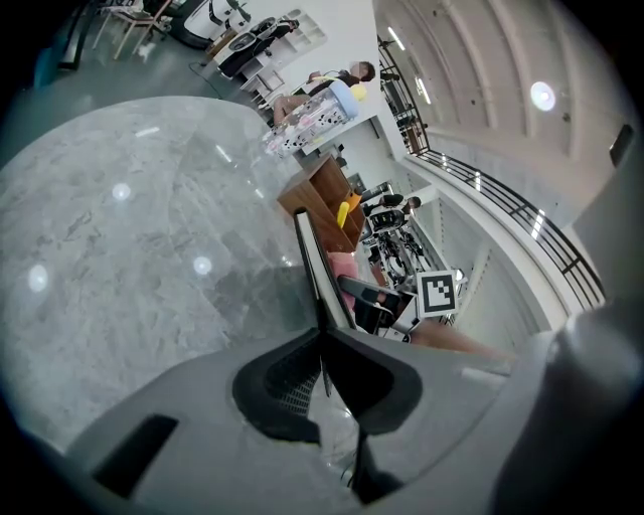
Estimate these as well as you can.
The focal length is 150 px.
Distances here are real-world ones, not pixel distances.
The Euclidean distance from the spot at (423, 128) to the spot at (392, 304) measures 237.3in.
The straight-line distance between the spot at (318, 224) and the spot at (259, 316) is 7.9in.
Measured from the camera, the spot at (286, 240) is 9.6in away.
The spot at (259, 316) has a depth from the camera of 5.9in.
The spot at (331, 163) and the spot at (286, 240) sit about 7.9in from each other.
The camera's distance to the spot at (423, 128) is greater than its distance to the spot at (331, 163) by 124.9in.
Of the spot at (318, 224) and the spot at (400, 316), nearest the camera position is the spot at (400, 316).
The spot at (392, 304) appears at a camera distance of 8.5in.
